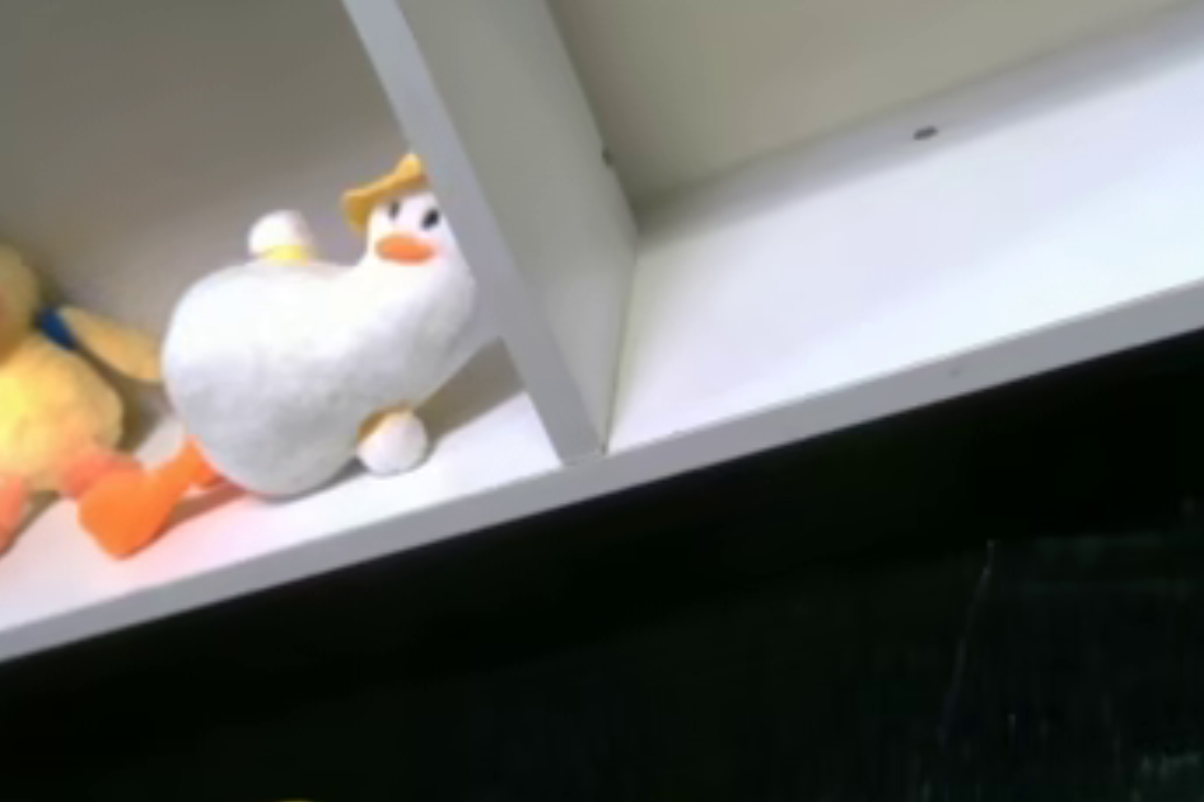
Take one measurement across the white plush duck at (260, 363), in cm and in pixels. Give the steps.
Physical span: about 7.4 cm
Endpoints: (221, 271), (314, 486)
Apparent span = sqrt((314 - 221)^2 + (486 - 271)^2) = 234 px
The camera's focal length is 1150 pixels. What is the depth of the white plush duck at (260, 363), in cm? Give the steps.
Distance = focal length * physical span / apparent span = 1150 * 7.4 / 234 = 36.4 cm
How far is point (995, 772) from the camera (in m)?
0.282
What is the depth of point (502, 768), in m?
0.361
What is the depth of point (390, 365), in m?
0.343
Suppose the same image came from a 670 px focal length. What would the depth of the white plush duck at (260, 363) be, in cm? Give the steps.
Distance = focal length * physical span / apparent span = 670 * 7.4 / 234 = 21.2 cm
